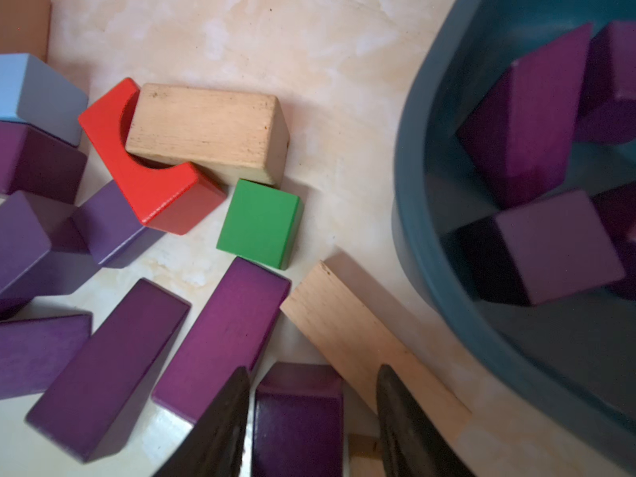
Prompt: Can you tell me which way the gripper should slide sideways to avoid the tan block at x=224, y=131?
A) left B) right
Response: B) right

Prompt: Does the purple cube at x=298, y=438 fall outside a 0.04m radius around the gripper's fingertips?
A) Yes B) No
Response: B) No

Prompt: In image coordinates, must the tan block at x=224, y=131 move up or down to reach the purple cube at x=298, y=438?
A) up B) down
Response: B) down

